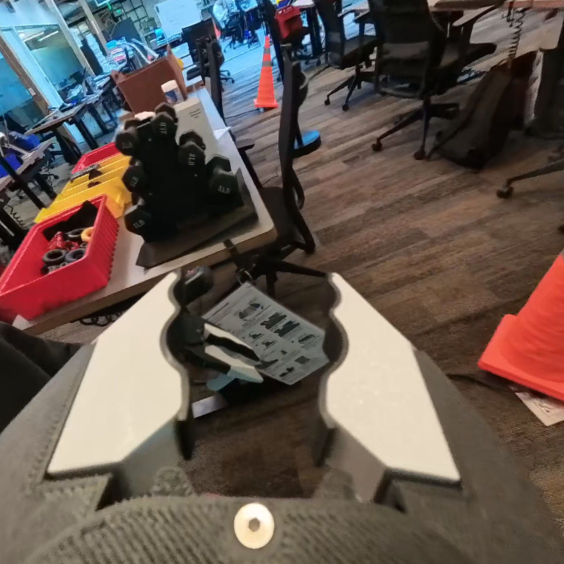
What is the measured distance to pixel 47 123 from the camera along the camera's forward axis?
14.317 feet

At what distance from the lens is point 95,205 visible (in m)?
1.06

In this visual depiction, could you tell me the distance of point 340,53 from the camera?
325.3cm

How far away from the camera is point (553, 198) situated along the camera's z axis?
175.7cm

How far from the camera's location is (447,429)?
7.0cm

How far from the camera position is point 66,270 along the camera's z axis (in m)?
0.75

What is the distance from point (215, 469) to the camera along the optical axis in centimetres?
115.1

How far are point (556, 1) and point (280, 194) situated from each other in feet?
5.20

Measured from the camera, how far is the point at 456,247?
167.6 centimetres

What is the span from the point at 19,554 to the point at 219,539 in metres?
0.03

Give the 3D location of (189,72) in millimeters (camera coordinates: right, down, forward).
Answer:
(-869, -1921, 3072)

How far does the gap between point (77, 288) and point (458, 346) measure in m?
1.31

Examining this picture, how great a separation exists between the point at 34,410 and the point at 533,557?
9.6 cm

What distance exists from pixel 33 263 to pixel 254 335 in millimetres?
708

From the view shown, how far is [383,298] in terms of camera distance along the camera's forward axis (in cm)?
156.0

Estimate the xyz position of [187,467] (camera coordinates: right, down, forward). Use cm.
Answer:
(-36.6, 71.8, 117.7)

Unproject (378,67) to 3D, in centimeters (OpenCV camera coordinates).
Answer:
(65.1, -146.2, 240.1)
